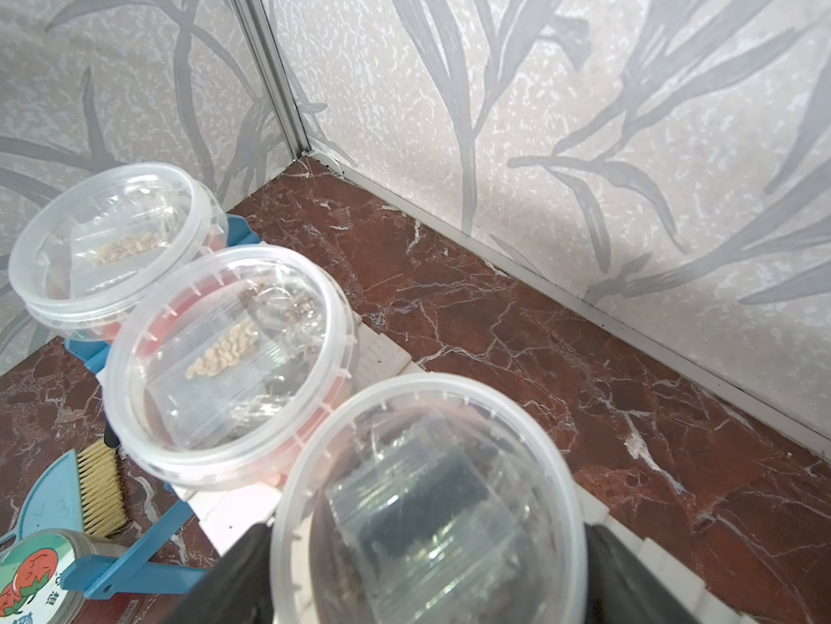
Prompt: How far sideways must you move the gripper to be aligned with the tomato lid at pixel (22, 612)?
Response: left 12.4 in

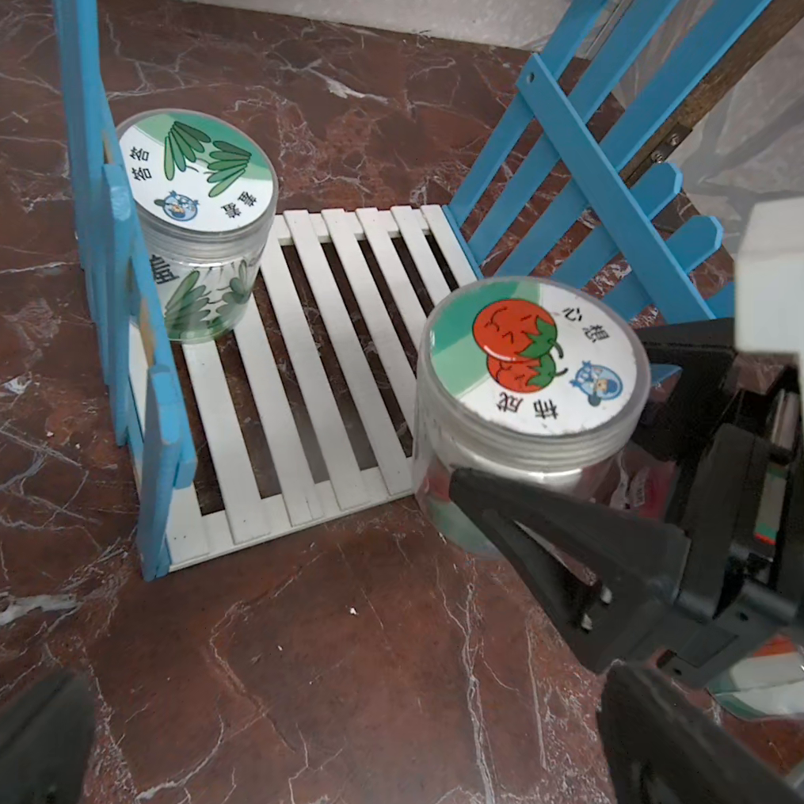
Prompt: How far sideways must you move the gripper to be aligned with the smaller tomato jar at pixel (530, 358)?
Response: right 2.8 in

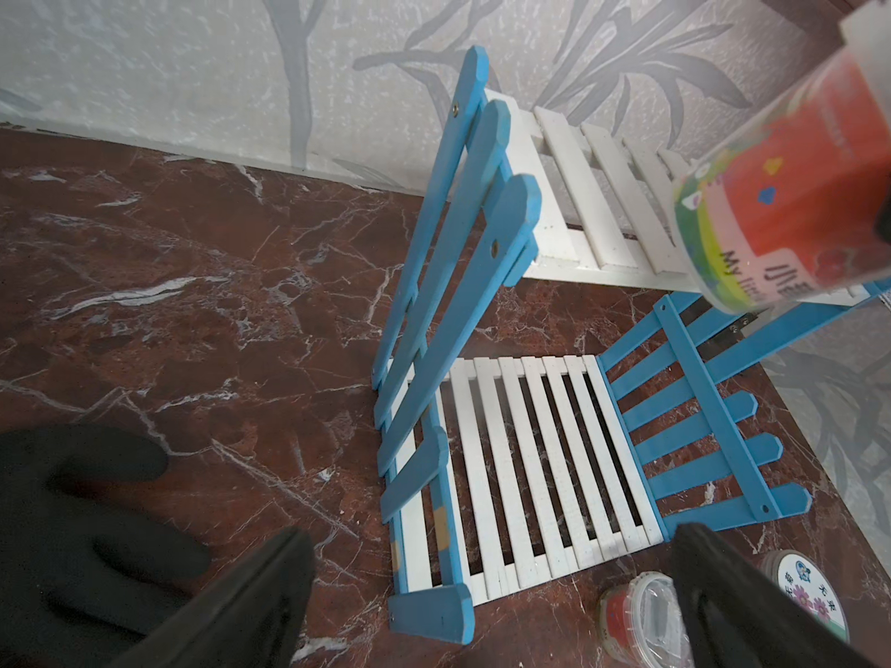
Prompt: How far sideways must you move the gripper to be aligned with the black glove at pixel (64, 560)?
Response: left 9.9 in

